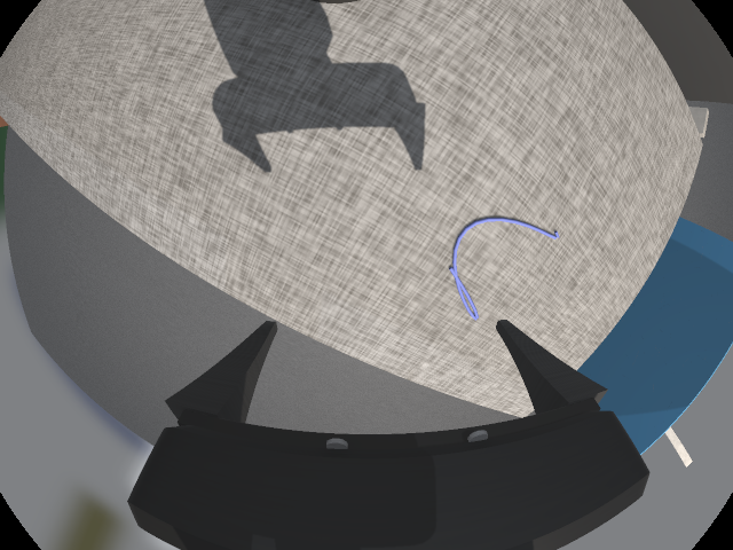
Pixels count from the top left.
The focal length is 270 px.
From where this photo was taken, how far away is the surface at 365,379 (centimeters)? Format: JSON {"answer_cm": 150.0}
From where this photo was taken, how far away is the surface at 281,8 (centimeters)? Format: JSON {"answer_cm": 12.6}
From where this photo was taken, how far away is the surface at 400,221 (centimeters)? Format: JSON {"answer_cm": 20.2}
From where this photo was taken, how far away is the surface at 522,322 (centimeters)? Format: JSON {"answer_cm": 24.2}
